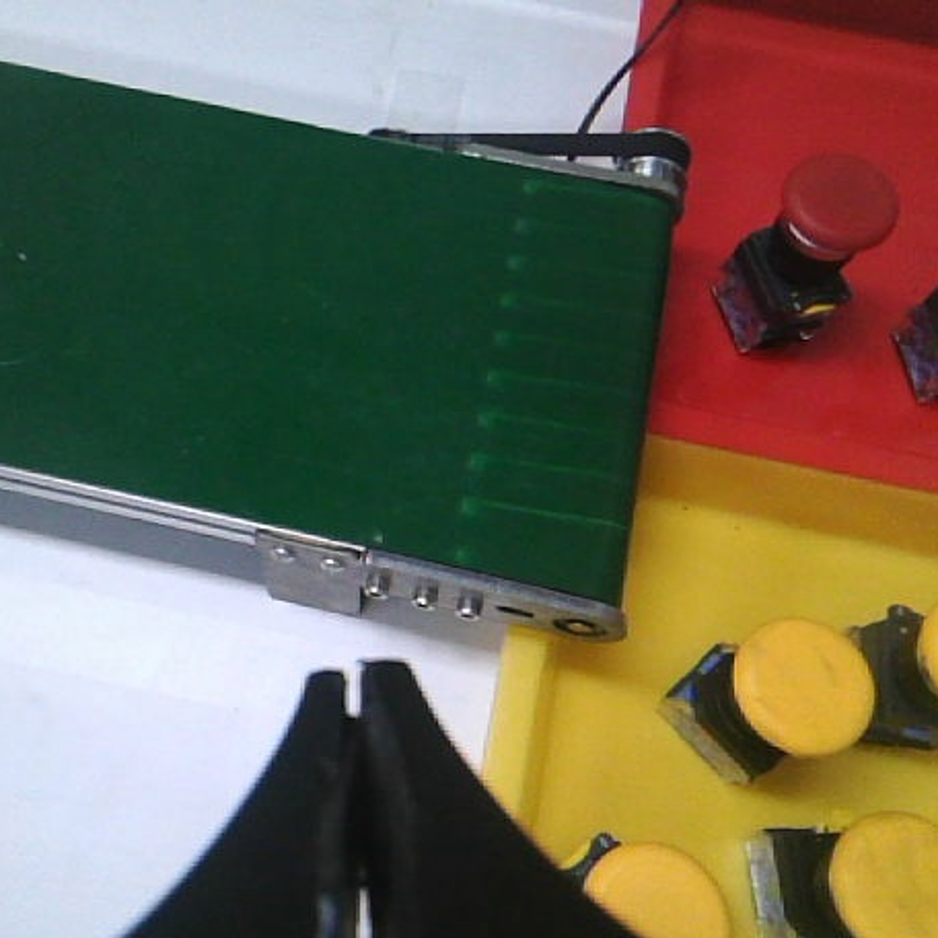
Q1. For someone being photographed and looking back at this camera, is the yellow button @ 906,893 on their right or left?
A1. left

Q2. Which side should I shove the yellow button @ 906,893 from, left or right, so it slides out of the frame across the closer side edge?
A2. left

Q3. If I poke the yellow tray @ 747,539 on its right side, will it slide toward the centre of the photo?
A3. yes

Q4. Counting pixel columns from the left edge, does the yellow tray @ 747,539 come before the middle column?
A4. no

